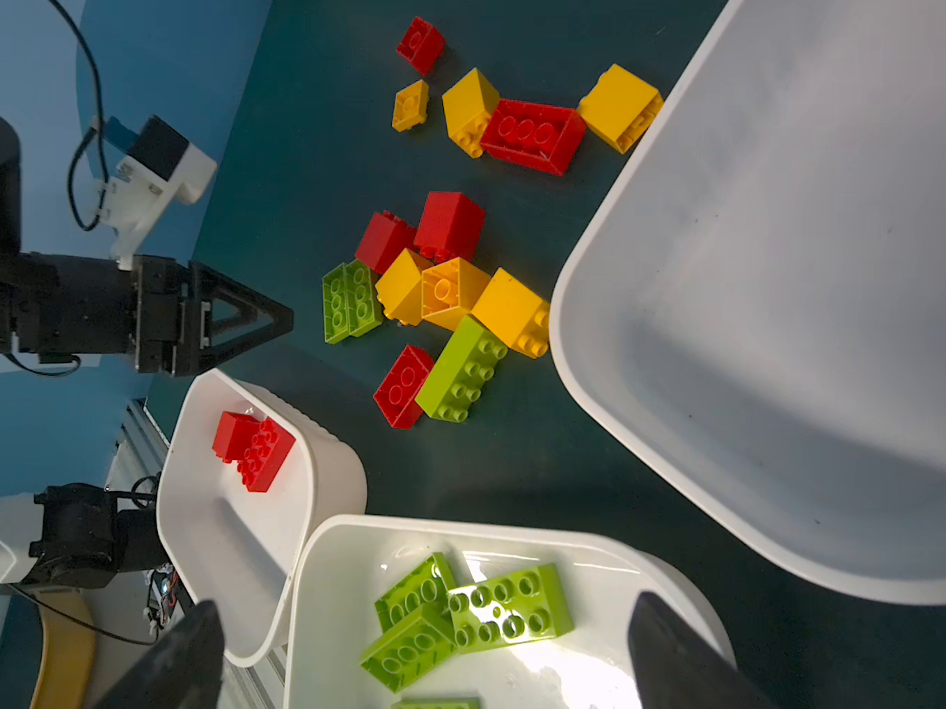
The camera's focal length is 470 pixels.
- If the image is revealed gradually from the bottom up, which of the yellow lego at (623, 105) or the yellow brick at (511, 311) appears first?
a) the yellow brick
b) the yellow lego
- a) the yellow brick
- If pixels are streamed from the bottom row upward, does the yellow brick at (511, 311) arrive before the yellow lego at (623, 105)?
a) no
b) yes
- b) yes
